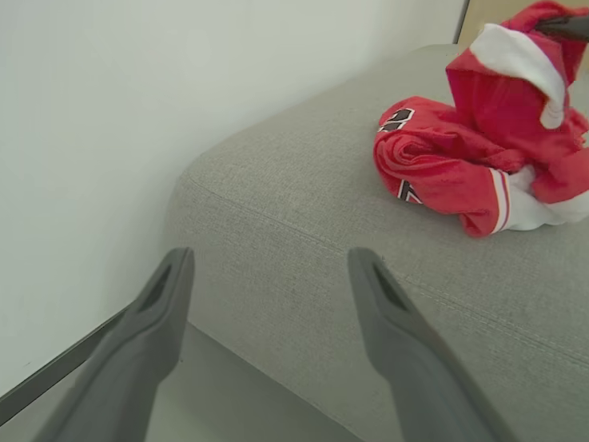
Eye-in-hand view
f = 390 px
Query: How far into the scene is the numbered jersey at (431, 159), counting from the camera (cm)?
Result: 33.7
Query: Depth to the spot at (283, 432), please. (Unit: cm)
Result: 54.9
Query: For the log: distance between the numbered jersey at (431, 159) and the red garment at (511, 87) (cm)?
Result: 8.1
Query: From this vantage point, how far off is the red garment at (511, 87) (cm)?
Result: 30.4
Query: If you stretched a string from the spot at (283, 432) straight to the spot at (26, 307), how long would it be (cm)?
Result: 37.9
